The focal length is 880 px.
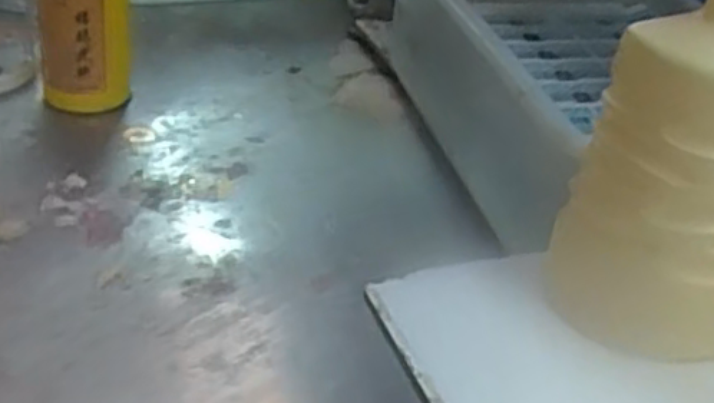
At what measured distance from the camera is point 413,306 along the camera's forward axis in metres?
0.502

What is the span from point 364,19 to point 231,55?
0.172 m

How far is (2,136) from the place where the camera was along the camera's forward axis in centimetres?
78.8

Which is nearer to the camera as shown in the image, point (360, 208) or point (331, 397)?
point (331, 397)

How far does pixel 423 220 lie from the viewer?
2.528ft

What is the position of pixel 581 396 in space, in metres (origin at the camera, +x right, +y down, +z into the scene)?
(0.117, 0.100, 0.453)

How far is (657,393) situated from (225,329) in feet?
1.013

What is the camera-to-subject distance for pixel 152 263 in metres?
0.687

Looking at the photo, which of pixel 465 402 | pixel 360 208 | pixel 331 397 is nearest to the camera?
pixel 465 402

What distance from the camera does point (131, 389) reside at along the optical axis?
0.586 m

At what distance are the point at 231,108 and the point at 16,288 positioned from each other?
11.89 inches

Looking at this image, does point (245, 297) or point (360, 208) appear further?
point (360, 208)

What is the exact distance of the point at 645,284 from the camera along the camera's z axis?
460 millimetres

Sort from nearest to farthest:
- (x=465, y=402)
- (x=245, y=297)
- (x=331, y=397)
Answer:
(x=465, y=402) → (x=331, y=397) → (x=245, y=297)

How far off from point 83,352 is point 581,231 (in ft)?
1.107

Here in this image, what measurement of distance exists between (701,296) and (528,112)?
216mm

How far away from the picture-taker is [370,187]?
31.43 inches

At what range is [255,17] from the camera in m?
1.045

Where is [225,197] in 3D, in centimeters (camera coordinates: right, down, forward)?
(-10.9, -0.5, 76.6)

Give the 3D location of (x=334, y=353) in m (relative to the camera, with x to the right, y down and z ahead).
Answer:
(-0.014, 0.106, 0.636)

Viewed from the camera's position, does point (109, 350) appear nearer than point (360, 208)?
Yes

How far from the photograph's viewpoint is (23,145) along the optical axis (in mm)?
785

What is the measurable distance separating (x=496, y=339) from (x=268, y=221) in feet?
1.027
